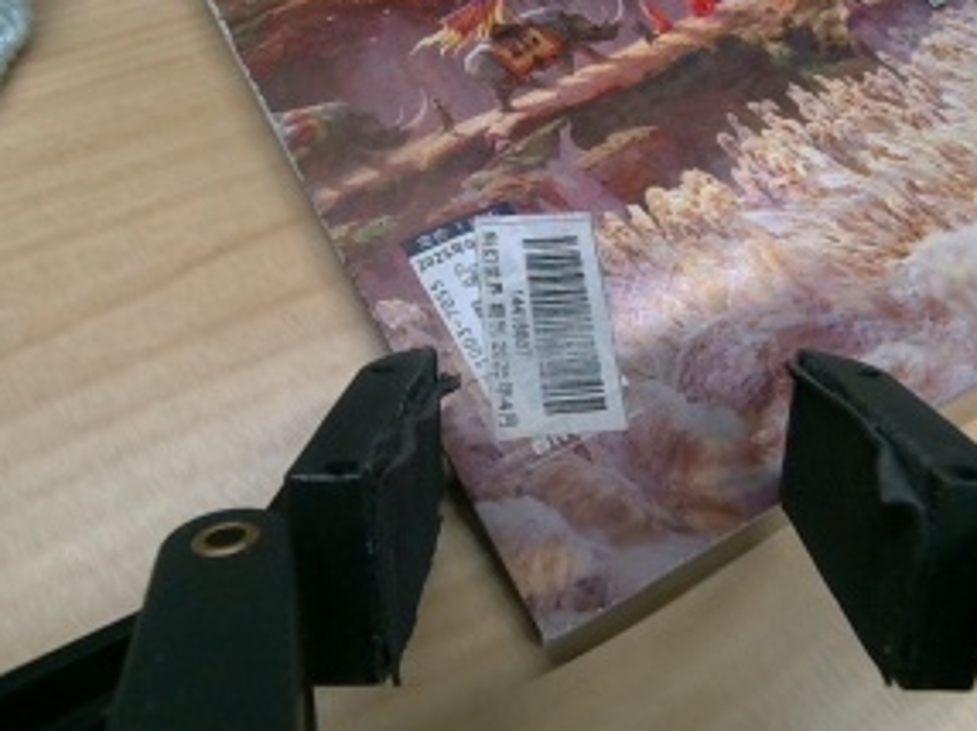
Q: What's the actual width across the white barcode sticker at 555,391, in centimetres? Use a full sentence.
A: The physical width of the white barcode sticker at 555,391 comes out to 1.7 centimetres.
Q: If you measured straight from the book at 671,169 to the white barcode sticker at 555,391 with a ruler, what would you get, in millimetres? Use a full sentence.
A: The distance of the book at 671,169 from the white barcode sticker at 555,391 is about 47 millimetres.
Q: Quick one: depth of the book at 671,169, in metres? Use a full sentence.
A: The book at 671,169 has a depth from the camera of 0.122 metres.
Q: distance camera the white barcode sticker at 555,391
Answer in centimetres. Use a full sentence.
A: The estimated depth of the white barcode sticker at 555,391 from the camera is 9.8 centimetres.
